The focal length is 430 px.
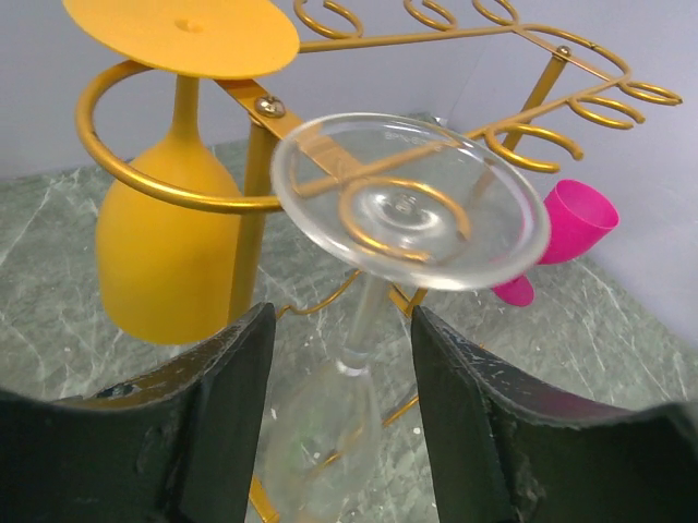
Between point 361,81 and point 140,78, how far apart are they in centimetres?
35.5

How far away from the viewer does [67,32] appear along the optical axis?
0.421 meters

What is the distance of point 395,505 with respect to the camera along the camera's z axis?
0.384 meters

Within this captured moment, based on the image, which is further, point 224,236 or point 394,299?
point 394,299

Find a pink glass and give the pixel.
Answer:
(573,223)

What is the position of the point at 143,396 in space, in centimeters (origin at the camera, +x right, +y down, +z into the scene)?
(-3.6, 2.3, 7.4)

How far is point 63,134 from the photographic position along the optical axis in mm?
492

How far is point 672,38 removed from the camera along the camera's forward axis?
59.0 centimetres

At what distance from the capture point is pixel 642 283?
2.344ft

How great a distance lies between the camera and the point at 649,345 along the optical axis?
24.56 inches

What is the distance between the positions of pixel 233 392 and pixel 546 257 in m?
0.516

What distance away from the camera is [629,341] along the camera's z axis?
2.028 ft

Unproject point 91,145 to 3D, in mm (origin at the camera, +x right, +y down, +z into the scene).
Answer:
(-62, -29, 102)

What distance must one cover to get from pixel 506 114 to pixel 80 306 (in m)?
0.767

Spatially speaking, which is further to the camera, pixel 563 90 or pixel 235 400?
pixel 563 90

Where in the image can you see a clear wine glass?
[409,201]

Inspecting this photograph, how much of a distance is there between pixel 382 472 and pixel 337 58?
56.6cm

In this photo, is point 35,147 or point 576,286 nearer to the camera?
point 35,147

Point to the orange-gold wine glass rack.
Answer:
(545,98)

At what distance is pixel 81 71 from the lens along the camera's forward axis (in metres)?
0.454
